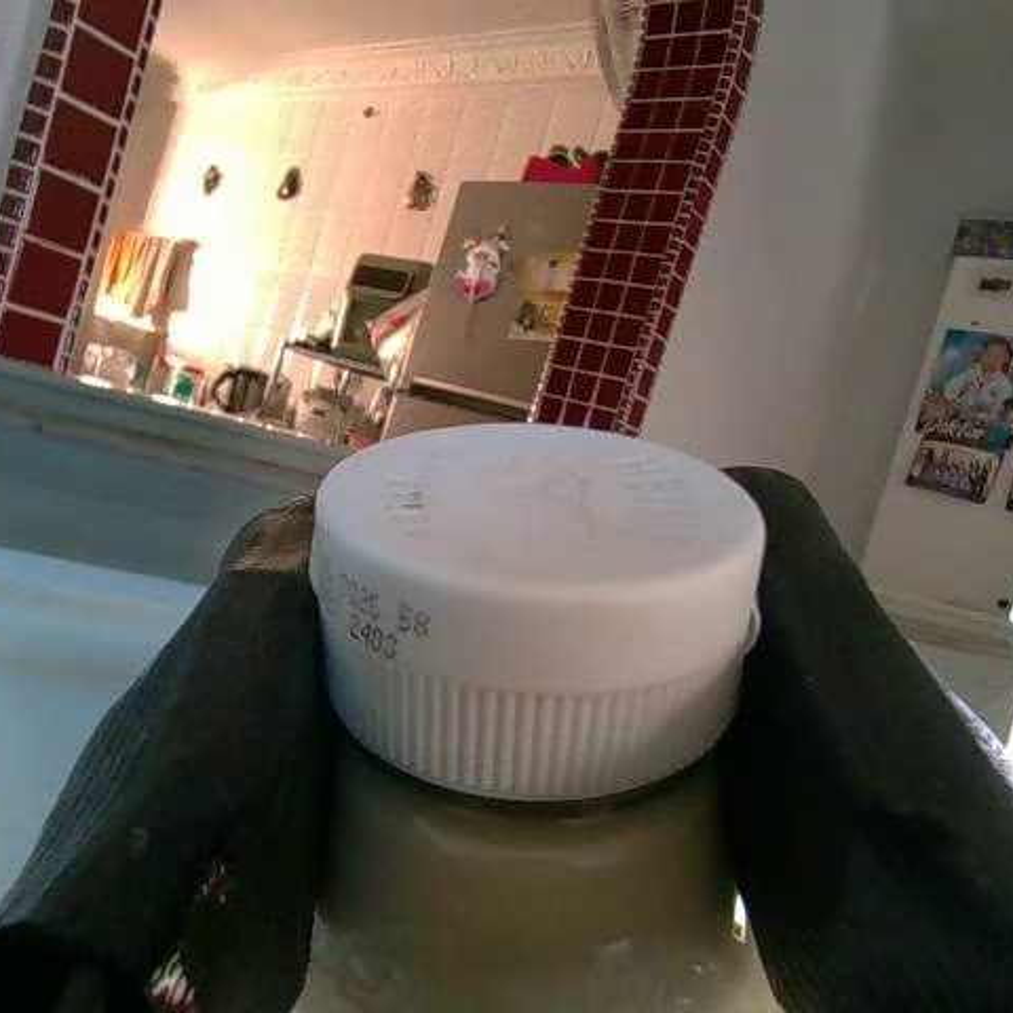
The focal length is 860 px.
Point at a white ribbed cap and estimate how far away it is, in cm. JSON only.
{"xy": [539, 589], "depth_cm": 5.7}
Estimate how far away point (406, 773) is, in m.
0.065
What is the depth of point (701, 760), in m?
0.066
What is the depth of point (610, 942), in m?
0.065
